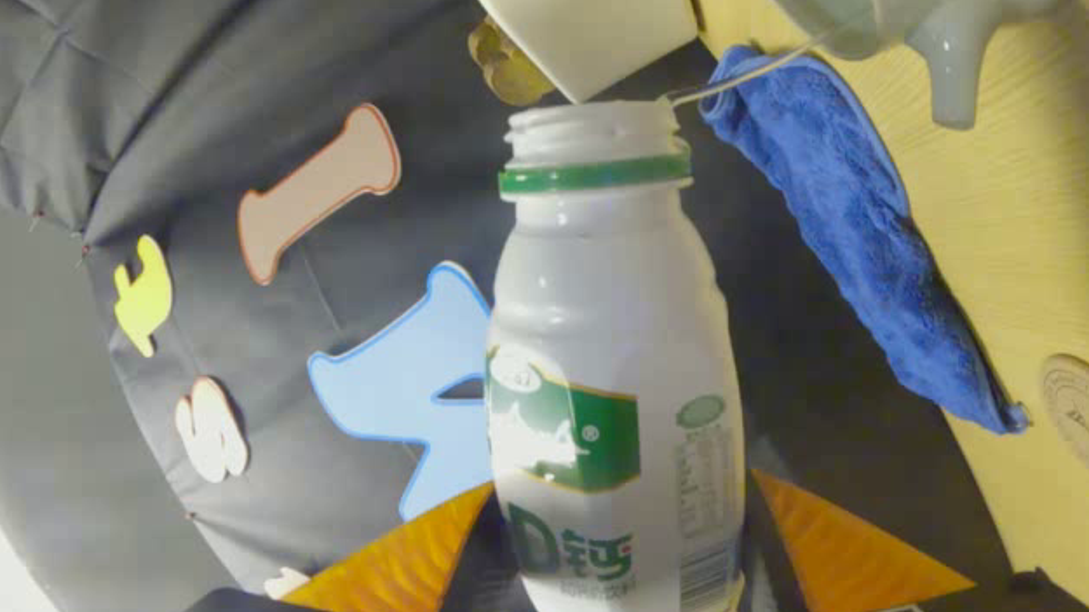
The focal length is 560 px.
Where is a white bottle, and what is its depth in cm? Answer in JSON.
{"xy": [615, 417], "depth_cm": 9.4}
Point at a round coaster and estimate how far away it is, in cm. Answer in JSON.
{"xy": [1079, 391], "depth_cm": 22.0}
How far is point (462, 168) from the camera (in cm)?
65.1
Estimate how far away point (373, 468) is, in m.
0.646
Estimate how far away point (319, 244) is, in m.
0.701
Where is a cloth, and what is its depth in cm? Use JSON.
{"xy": [786, 115], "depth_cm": 41.7}
